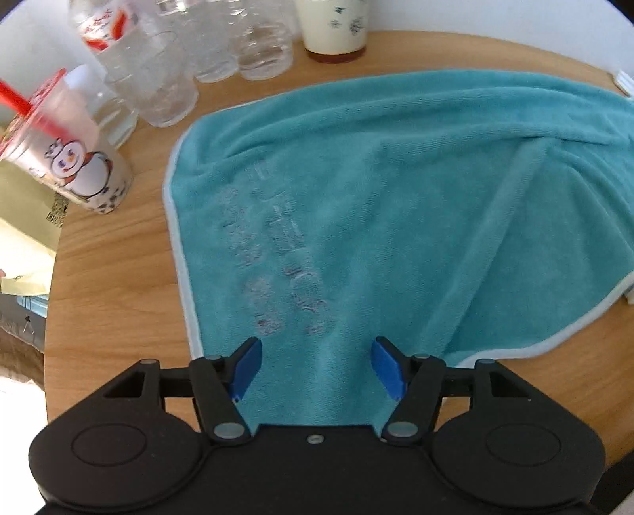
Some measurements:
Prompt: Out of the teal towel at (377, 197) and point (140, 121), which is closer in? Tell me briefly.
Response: Should be the teal towel at (377, 197).

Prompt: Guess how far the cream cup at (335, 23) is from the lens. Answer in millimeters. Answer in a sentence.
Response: The camera is 205 millimetres from the cream cup at (335, 23).

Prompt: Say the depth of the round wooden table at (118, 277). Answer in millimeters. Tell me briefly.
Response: Estimated at 207 millimetres.

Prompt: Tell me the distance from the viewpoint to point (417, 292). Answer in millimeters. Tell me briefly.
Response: Approximately 170 millimetres.

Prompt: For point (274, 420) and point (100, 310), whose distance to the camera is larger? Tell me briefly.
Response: Point (100, 310).

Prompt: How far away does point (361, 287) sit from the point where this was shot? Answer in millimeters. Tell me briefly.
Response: Roughly 174 millimetres.

